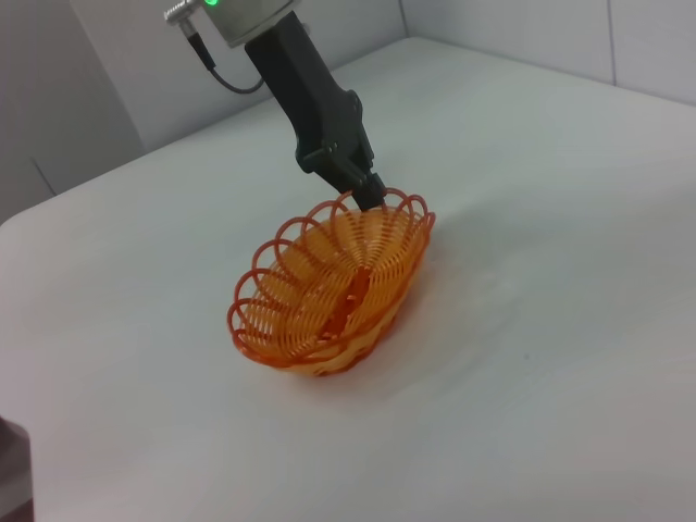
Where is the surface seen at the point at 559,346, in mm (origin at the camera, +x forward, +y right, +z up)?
(374, 115, -47)

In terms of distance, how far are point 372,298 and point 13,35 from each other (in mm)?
884

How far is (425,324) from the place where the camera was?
42.4 cm

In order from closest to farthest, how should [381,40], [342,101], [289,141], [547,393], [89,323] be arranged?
1. [547,393]
2. [342,101]
3. [89,323]
4. [289,141]
5. [381,40]

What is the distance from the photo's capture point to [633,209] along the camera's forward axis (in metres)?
0.458

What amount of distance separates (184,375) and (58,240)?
0.351 m

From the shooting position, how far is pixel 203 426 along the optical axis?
16.07 inches

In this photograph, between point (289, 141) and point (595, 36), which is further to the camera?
point (289, 141)

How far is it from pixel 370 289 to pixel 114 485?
0.634 ft

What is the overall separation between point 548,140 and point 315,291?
0.264 metres

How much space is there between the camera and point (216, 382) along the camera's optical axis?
439 millimetres

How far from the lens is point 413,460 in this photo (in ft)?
1.114

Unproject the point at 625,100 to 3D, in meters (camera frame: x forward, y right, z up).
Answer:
(0.593, 0.241, 0.145)

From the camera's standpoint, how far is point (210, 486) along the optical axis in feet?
1.204

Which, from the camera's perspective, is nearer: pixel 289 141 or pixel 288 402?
pixel 288 402

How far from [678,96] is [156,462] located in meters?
0.495

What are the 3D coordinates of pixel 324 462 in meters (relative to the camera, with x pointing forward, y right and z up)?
(0.356, -0.017, -0.108)

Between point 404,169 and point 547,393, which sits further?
point 404,169

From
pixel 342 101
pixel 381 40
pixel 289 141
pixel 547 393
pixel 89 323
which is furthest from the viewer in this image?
pixel 381 40

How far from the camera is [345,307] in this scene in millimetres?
436

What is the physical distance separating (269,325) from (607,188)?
0.266 meters

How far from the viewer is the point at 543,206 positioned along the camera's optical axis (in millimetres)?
494

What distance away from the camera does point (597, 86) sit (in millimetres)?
632
